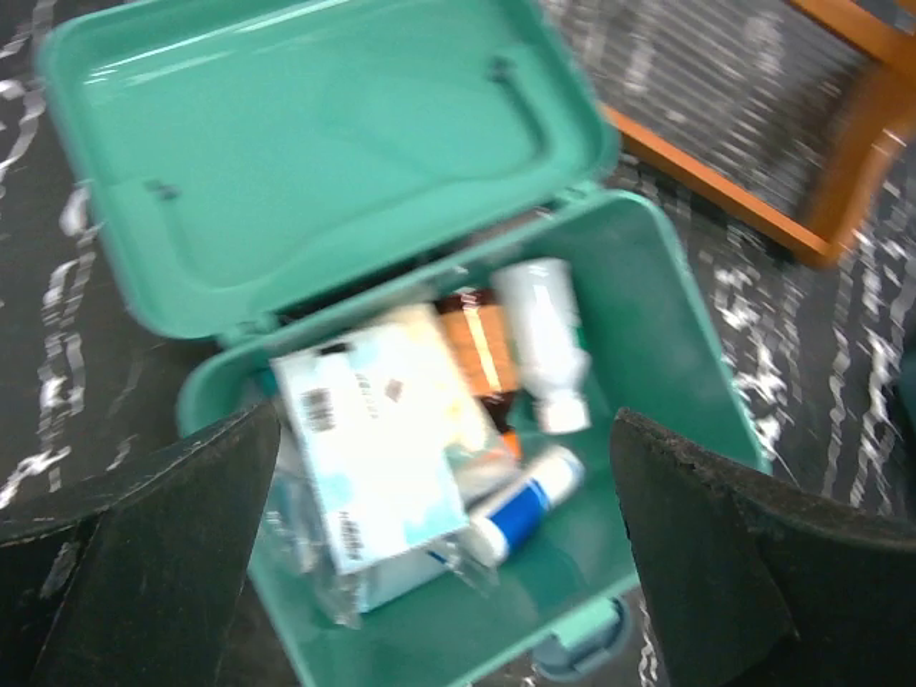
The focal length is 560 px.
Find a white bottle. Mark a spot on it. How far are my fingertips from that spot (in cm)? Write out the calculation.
Where the fingertips would meet: at (440, 418), depth ≈ 14.9 cm
White bottle: at (536, 289), depth ≈ 31.5 cm
Ahead = object depth - fingertip depth = 31.5 - 14.9 = 16.6 cm
Right of the fingertips ≈ 5.1 cm
Down from the fingertips ≈ -5.1 cm
Straight-line distance = √(ahead² + right² + down²) = √(16.6² + 5.1² + (-5.1)²) = 18.1 cm
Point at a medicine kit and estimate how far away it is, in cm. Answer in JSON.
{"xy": [304, 171], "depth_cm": 25.5}
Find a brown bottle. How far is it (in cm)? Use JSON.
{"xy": [468, 314], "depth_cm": 30.7}
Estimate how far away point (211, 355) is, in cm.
32.4
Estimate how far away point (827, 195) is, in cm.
39.5
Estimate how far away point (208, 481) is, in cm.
10.8
